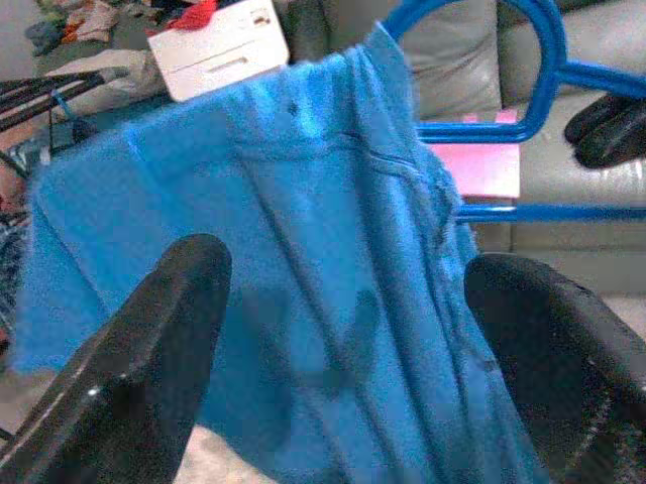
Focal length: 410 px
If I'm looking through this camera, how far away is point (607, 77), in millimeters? 200 mm
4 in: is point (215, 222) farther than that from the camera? yes
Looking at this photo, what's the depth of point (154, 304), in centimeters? 6.7 cm
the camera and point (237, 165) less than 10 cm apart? no
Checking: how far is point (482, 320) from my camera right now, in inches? 3.9 in
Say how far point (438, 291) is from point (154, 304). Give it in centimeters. 16.7 cm
